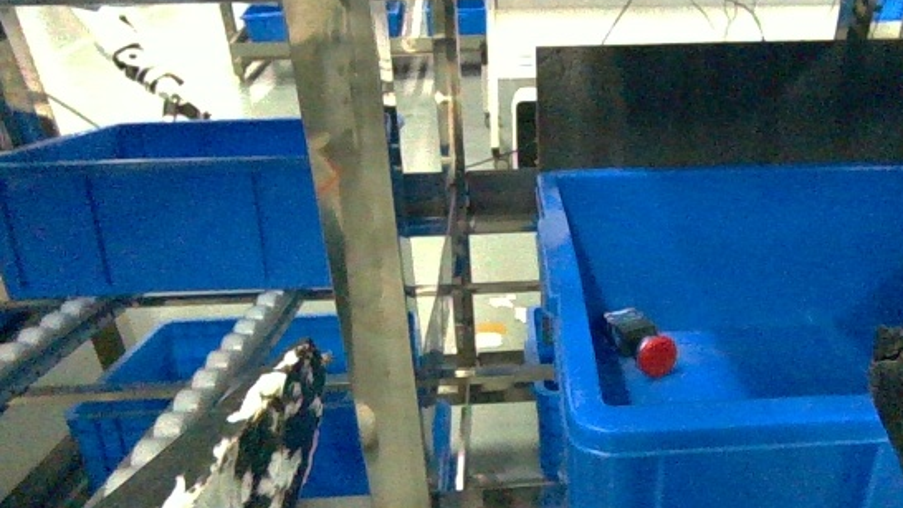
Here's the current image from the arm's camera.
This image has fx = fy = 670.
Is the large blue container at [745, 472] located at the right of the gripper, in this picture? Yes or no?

yes

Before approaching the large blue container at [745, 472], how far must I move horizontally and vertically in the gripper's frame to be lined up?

It's 8.1 cm to the right and 17.8 cm down.

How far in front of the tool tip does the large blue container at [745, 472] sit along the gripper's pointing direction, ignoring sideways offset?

It's 11.3 cm.

